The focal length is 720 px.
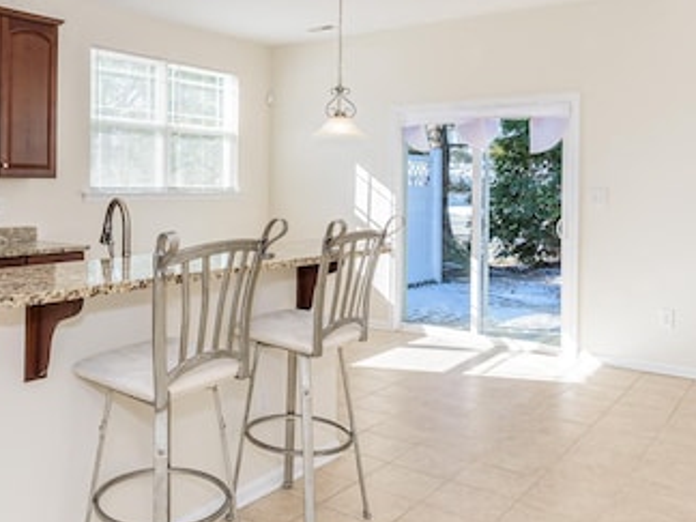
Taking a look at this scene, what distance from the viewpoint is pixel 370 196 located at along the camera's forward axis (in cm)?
640

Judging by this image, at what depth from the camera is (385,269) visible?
252 inches

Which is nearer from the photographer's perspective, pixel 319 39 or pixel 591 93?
pixel 591 93

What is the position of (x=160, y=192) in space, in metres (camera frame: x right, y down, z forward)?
(-1.54, -0.56, 5.67)

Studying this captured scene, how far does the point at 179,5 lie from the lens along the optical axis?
16.5 ft

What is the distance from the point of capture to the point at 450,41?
5.92m

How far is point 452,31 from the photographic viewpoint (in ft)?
19.4

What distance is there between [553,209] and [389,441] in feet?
9.05

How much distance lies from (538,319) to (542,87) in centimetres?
179

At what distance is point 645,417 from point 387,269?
2.54 meters

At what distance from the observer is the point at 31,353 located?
6.44 feet

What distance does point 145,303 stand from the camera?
2.42 metres

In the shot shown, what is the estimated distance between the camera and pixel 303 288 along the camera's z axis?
319cm

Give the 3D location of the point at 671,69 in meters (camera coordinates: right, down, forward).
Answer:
(2.14, -1.30, 5.16)

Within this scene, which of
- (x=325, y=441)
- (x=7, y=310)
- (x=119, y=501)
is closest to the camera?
(x=7, y=310)

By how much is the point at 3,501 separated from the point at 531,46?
193 inches

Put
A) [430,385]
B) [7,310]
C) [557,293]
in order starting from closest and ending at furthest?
[7,310]
[430,385]
[557,293]

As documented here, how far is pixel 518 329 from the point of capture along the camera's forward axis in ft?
19.8

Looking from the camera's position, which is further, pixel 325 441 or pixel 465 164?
pixel 465 164

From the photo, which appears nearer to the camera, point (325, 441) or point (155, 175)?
point (325, 441)

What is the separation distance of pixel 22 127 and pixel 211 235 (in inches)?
89.5

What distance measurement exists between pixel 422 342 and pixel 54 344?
4232mm

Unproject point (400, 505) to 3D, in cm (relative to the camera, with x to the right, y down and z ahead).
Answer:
(19, 98, 303)
